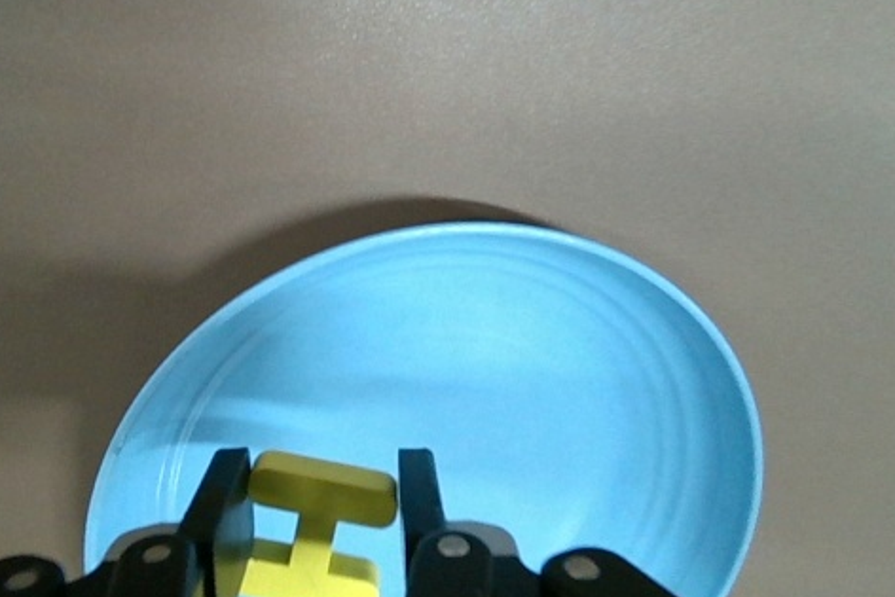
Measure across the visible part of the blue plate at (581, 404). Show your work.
Real size ~ 17.3 cm
Edge pixels: (148, 384), (757, 430)
Size in pixels = sqrt((757 - 148)**2 + (430 - 384)**2) = 611 px
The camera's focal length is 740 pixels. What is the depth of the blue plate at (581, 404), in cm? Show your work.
Depth = focal length * real size / size in pixels = 740 * 17.3 / 611 = 21.0 cm
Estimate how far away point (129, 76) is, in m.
0.180
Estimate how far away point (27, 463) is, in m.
0.206
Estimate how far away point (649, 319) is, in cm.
21.0
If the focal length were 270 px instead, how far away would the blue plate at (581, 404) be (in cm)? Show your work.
Depth = focal length * real size / size in pixels = 270 * 17.3 / 611 = 7.6 cm
